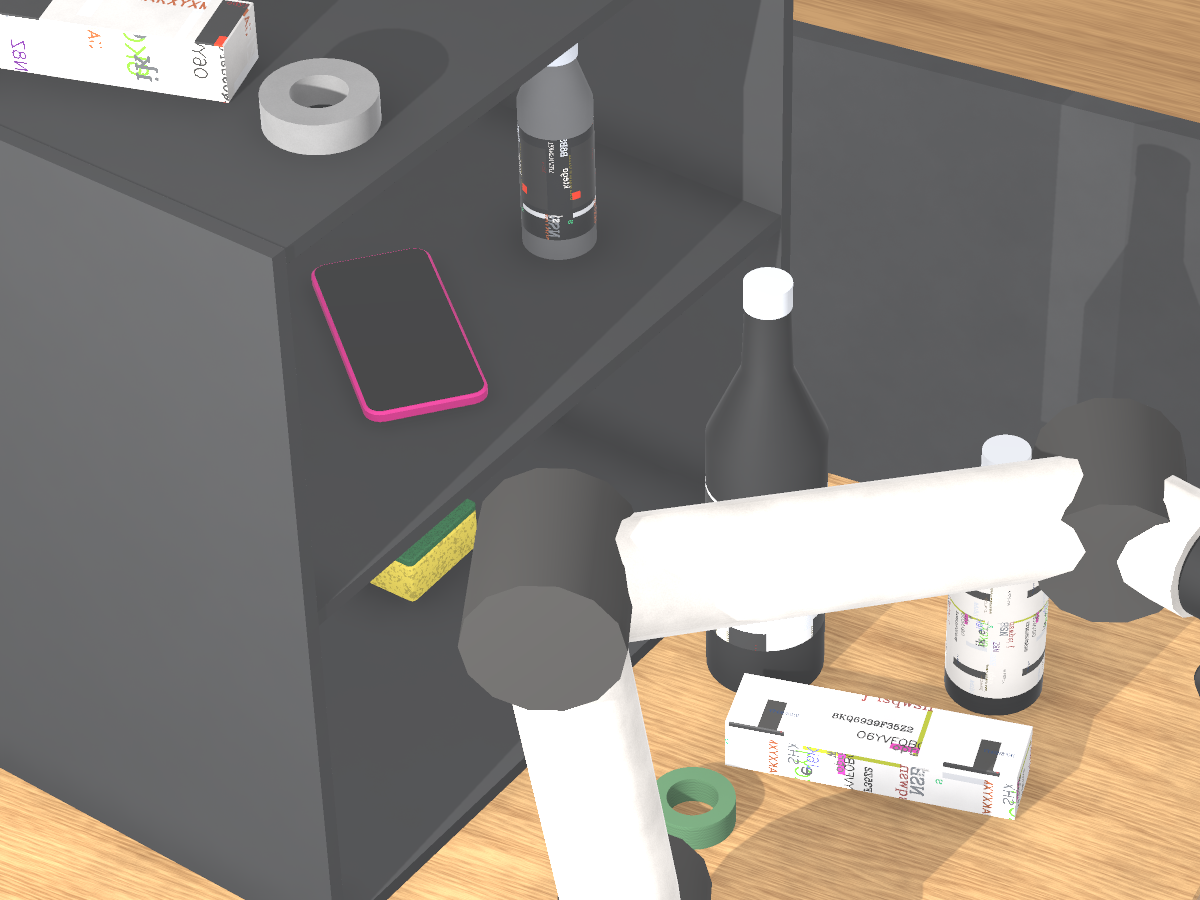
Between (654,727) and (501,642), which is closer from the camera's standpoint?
(501,642)

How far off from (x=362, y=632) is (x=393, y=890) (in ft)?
0.747

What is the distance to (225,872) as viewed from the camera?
2.304 metres

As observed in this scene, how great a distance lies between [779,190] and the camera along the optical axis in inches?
94.17

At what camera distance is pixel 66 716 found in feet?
7.611

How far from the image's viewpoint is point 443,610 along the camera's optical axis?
249.3cm

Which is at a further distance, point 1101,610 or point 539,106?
point 539,106

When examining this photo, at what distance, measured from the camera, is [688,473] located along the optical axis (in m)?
2.590

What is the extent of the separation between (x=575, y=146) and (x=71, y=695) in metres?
0.450

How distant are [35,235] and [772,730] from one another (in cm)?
58.0

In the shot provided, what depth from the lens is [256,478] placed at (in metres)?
2.067

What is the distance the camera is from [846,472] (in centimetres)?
304.3

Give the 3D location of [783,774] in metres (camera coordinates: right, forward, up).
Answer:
(0.114, 2.379, -0.202)

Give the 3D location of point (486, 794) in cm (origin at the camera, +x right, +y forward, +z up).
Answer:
(-7.0, 236.1, -21.3)

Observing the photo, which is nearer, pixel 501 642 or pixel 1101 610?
pixel 501 642

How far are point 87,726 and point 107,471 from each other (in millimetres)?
225

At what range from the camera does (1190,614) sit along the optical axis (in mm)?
2090
